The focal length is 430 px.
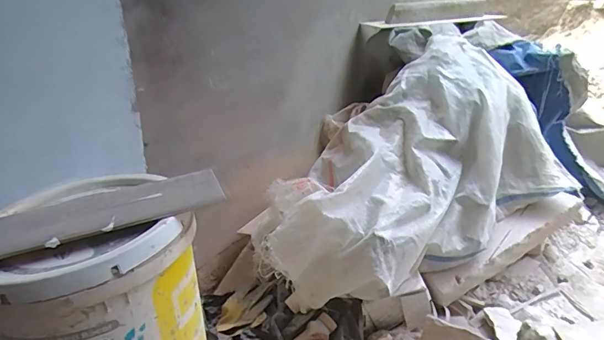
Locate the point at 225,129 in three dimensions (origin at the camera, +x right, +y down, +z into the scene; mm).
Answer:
(-174, -91, 973)

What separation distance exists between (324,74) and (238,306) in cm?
64.8

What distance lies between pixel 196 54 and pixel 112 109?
224 mm

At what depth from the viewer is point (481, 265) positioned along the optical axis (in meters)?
0.882

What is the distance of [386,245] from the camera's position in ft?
2.486

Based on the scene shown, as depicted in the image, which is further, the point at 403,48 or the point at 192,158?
the point at 403,48

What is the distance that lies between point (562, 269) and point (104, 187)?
0.978 meters

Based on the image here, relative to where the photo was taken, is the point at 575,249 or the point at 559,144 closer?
the point at 575,249

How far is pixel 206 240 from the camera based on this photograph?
1.035 meters

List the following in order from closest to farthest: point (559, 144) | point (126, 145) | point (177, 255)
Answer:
point (177, 255) → point (126, 145) → point (559, 144)

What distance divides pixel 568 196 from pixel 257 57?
76.9 cm

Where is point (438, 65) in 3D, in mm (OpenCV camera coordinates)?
(307, -234, 963)

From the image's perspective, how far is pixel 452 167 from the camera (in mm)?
873

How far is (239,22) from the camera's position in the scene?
0.992m

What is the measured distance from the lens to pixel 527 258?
3.230 ft

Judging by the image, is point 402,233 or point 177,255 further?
point 402,233

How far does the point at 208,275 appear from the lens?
1.047 metres

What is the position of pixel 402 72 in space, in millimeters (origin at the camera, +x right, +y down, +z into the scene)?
(243, -238, 1040)

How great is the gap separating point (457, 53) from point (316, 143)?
45.1 cm

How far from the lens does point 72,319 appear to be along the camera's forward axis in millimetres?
515

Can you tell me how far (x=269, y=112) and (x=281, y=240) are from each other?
438 mm

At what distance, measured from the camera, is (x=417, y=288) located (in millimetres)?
811

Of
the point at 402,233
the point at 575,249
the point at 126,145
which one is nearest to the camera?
the point at 402,233
